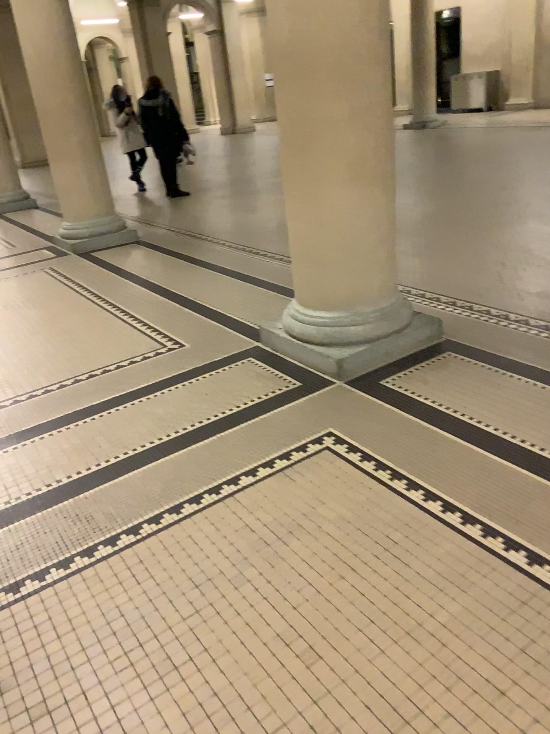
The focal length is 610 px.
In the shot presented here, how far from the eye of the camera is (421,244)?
16.2 feet

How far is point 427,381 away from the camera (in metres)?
2.86

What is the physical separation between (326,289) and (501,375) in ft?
3.05

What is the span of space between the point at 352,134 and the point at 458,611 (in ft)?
6.56

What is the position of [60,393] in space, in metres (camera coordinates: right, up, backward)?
(-1.12, -0.18, -3.19)

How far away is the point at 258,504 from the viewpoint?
2.16m

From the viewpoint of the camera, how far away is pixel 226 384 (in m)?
3.07

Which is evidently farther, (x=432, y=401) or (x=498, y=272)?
(x=498, y=272)

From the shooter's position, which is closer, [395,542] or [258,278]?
[395,542]

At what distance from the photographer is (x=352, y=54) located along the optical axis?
260 cm

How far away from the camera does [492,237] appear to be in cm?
482

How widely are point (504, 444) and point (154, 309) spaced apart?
2.70m

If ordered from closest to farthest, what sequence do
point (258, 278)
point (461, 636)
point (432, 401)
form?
point (461, 636)
point (432, 401)
point (258, 278)

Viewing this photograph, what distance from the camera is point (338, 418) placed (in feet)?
8.65

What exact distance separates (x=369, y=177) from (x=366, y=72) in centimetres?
45

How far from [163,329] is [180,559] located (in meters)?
2.16

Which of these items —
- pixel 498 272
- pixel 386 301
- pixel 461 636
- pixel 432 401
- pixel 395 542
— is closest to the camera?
pixel 461 636

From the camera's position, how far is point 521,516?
194cm

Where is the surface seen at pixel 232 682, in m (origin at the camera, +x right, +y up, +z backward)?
(-0.10, -0.80, -1.52)

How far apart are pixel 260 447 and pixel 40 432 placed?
3.51ft

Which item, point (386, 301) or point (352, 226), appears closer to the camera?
point (352, 226)

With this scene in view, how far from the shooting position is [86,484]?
2.38 metres

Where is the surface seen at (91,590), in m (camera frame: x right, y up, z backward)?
(-0.55, -0.71, -1.86)
